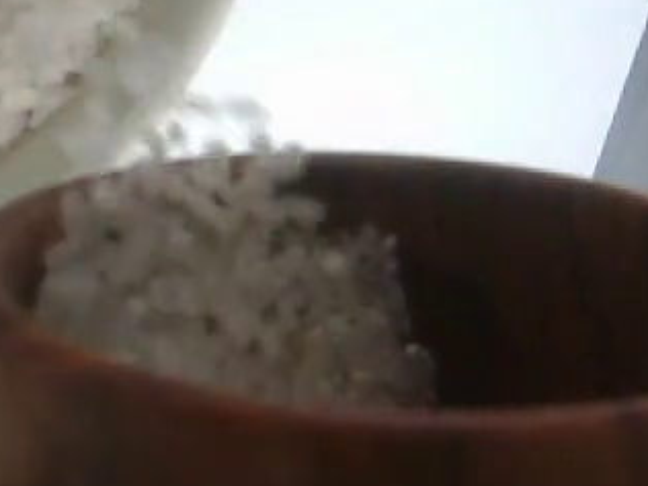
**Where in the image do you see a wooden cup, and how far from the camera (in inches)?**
<388, 478>, 2.4 inches

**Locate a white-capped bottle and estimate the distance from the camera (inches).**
not in this picture

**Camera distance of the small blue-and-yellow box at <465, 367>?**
not in the image

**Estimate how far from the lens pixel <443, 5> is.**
11.5 inches

